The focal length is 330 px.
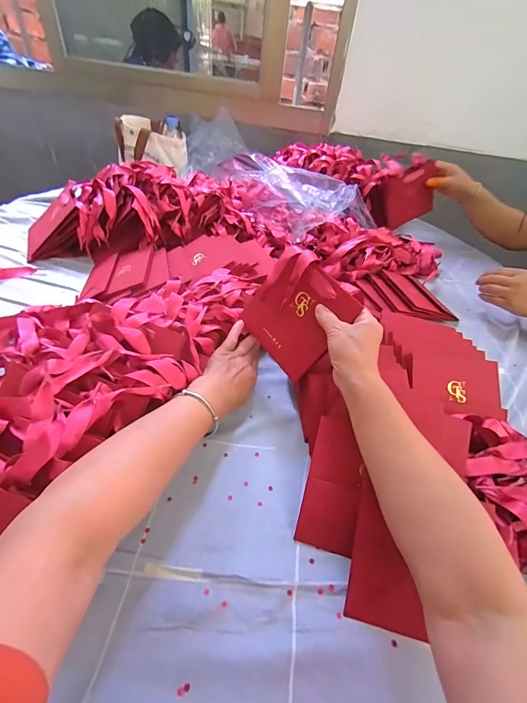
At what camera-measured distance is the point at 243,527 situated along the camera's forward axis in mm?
371

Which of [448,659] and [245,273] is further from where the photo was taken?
[245,273]

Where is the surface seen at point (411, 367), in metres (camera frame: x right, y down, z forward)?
(0.216, 0.023, 0.480)

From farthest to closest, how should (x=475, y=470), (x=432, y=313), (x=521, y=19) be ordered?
(x=521, y=19), (x=432, y=313), (x=475, y=470)

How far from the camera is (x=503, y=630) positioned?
0.220 m

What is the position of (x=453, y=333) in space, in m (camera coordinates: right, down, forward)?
(0.325, -0.032, 0.563)

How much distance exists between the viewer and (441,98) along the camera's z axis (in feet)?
3.875

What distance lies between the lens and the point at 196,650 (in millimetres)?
294

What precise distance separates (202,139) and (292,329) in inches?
40.17

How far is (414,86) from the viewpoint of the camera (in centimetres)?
120.2

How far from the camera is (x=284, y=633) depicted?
30.7 centimetres

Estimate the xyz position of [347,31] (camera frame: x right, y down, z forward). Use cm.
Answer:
(25.5, -97.1, 99.8)

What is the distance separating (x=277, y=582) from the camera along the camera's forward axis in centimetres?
33.4

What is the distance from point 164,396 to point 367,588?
288mm

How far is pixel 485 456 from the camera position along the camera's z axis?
0.424m

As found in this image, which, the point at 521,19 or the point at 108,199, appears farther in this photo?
the point at 521,19

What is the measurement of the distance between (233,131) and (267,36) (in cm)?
27.3

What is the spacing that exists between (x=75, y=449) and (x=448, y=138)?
4.978ft

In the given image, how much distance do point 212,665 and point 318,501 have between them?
0.170 meters

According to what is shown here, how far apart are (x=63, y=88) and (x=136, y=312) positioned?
143.8cm

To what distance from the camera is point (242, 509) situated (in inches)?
15.09

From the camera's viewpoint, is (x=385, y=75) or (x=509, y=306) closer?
(x=509, y=306)

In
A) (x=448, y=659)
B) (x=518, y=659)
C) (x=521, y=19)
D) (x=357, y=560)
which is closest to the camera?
(x=518, y=659)
